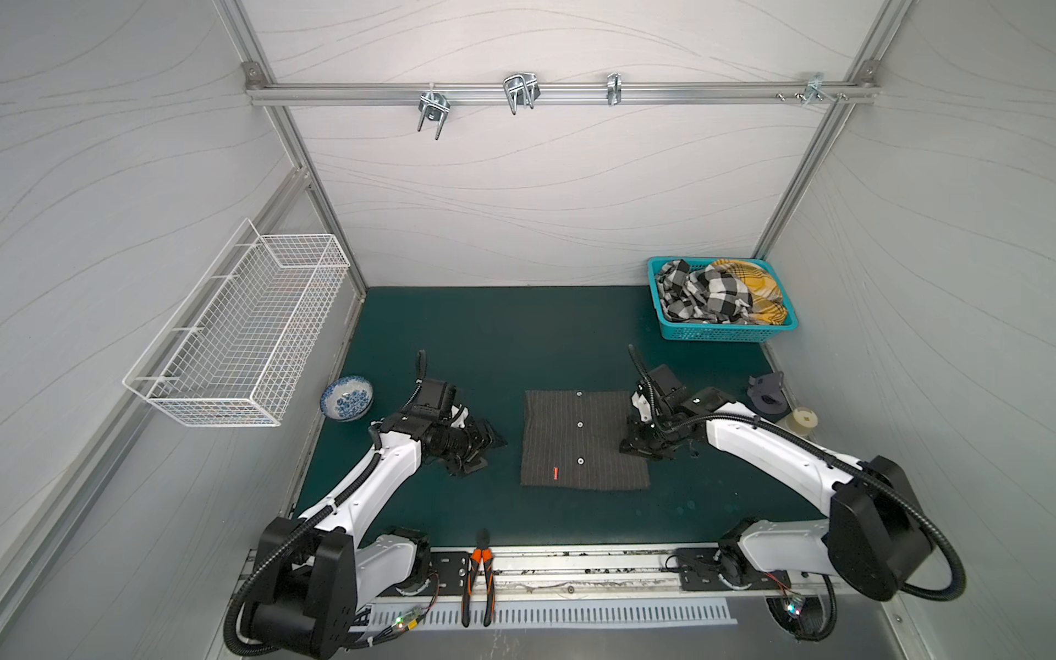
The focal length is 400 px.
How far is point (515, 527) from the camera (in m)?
0.818
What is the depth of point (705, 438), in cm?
60.4
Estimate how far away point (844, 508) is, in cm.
42.4
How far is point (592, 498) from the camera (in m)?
0.835
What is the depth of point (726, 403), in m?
0.604
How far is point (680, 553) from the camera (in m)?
0.771
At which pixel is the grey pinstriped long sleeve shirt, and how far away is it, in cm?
(564, 447), 88.1 cm
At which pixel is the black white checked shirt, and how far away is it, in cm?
(711, 293), 105.1 cm
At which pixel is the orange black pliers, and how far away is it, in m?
(483, 553), 0.766 m
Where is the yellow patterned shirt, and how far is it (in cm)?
(765, 295), 108.3 cm
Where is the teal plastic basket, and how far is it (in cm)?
(671, 331), 107.2 cm
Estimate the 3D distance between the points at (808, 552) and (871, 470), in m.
0.159
